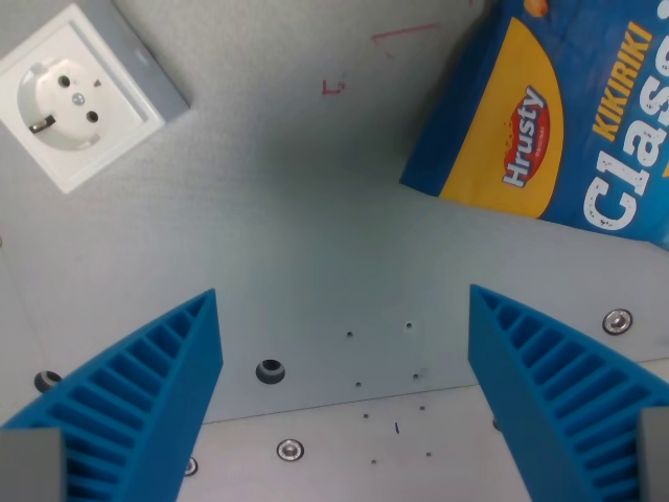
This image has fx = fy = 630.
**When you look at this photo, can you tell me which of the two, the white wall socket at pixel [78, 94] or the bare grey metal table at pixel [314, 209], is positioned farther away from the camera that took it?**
The bare grey metal table

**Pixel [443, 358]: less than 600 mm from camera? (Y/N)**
Y

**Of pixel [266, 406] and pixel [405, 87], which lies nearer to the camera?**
Pixel [405, 87]

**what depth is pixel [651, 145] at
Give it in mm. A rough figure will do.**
~263 mm

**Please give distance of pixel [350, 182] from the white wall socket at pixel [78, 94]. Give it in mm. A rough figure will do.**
~118 mm

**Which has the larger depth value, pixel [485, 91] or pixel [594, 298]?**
Pixel [594, 298]

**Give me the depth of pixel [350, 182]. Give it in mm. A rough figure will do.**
~290 mm

